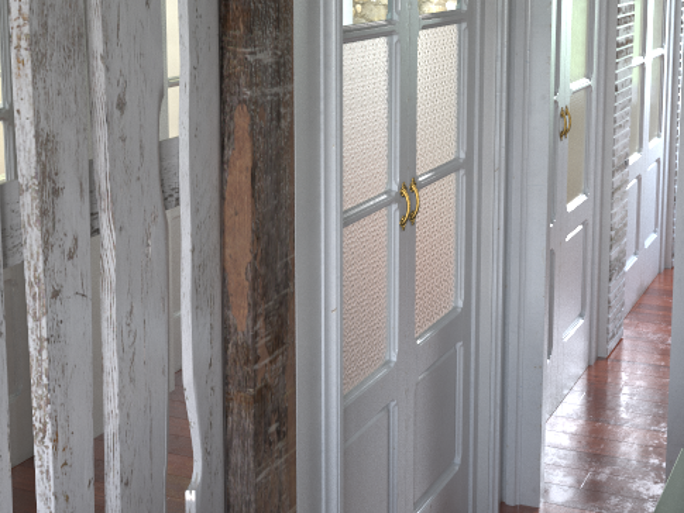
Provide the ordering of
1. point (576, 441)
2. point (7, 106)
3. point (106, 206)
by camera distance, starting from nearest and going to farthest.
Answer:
1. point (106, 206)
2. point (7, 106)
3. point (576, 441)

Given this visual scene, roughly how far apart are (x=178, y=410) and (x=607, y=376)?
1.71 metres

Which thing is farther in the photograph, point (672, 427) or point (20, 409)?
point (20, 409)

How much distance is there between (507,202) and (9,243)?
87.3 inches

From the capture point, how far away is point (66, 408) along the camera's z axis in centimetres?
189

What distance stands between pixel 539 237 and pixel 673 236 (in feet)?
10.4

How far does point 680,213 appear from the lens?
3540mm

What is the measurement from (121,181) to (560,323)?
299cm

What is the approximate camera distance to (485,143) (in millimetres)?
3580

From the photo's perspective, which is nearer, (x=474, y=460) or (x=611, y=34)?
(x=474, y=460)

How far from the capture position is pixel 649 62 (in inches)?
231

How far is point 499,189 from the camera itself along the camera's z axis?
11.8 feet

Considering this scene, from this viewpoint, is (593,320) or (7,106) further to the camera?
(593,320)

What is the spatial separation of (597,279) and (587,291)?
0.42 ft

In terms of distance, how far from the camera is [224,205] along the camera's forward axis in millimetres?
2275

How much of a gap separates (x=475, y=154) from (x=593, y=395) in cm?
166

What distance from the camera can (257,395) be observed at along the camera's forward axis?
2.36 meters

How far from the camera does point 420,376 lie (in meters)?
3.37

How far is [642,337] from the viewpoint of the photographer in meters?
5.55

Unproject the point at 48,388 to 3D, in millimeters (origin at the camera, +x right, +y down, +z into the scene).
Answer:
(-424, 189, 1839)

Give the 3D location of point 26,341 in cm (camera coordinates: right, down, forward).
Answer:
(-105, 28, 422)

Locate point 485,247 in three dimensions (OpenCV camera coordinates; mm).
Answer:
(420, -28, 3654)

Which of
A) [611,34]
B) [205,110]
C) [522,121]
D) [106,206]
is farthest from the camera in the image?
[611,34]
